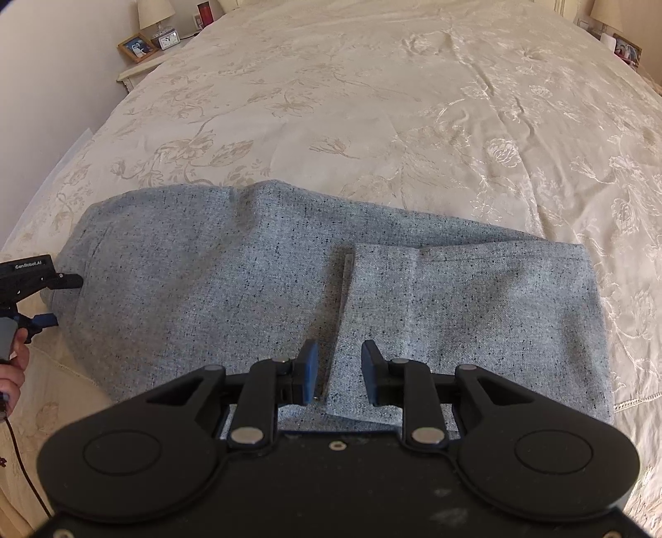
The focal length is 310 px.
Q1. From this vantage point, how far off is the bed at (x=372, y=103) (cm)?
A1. 38.5 centimetres

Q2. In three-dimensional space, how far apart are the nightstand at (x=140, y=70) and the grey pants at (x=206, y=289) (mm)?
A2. 1521 millimetres

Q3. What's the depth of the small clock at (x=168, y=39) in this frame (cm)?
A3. 103.2 centimetres

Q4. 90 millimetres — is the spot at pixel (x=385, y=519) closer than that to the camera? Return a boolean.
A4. true

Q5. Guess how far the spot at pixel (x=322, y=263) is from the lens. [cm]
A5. 24.9 centimetres

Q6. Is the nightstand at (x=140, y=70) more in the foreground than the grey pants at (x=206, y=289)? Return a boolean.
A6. false

